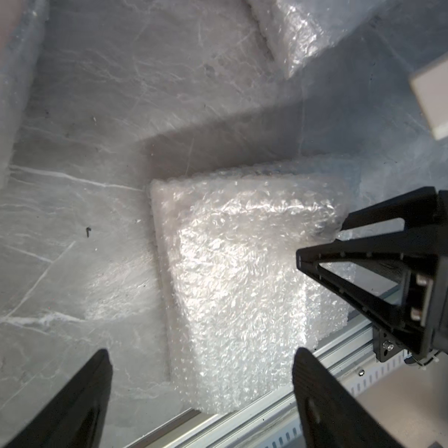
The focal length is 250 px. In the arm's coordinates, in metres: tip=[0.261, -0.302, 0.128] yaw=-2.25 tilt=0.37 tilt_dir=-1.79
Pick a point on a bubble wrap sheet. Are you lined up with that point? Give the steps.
Bubble wrap sheet: at (248, 310)
Where the gripper would land: (165, 268)
Error right in the image: about 0.061 m
Error up in the image: about -0.043 m
Image right, in the arm's axes = (cos(yaw), sin(yaw)) = (cos(-2.25), sin(-2.25)) = (-0.628, -0.778)
Image up, in the arm's axes = (-sin(yaw), cos(yaw)) = (0.778, -0.628)
Move = error right * image right + error up * image up = 0.061 * (-0.628, -0.778) + (-0.043) * (0.778, -0.628) = (-0.072, -0.020) m
Goal = tip + move = (0.261, -0.302) + (-0.072, -0.020) = (0.189, -0.322) m
Length of the move = sqrt((-0.072)^2 + (-0.020)^2) = 0.075 m
Lined up (within 0.02 m)? 0.075 >= 0.02, so no
